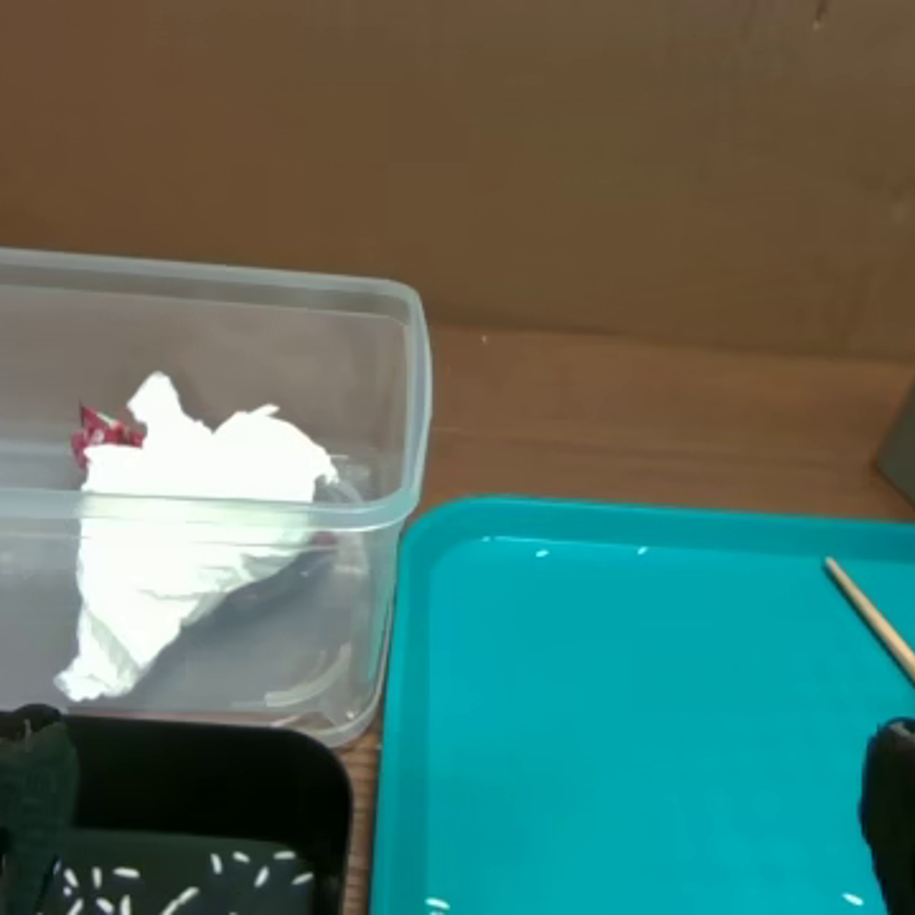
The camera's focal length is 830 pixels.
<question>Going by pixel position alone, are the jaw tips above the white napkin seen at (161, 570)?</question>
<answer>No.</answer>
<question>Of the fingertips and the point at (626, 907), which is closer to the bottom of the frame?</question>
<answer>The point at (626, 907).</answer>
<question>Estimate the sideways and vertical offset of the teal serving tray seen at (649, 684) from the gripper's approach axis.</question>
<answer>70 mm right, then 151 mm down.</answer>
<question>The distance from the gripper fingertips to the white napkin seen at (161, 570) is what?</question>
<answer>225 mm.</answer>
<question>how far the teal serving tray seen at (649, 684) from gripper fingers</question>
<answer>248 mm.</answer>
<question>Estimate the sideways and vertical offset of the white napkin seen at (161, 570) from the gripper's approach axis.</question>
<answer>110 mm left, then 91 mm down.</answer>
